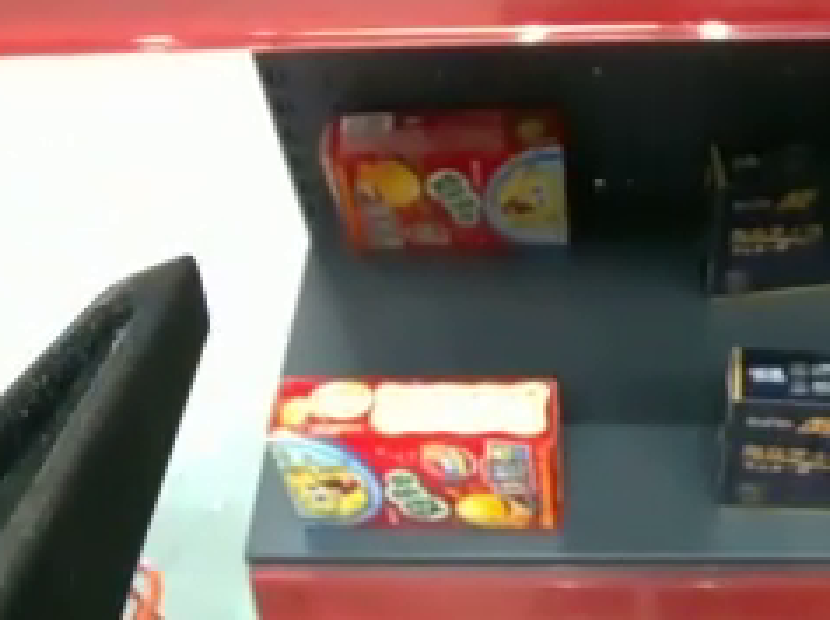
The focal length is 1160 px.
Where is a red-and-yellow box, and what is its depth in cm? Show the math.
Position in the image: (397, 450)
Opposite edges: (271, 455), (558, 455)
Span in pixels = 558 - 271 = 287 px
Real span ≈ 15.1 cm
Distance = focal length · real span / span in pixels = 1160 · 15.1 / 287 = 61.0 cm
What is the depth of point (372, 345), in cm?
73.3
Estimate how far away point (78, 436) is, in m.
0.098
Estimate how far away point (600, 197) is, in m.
0.795
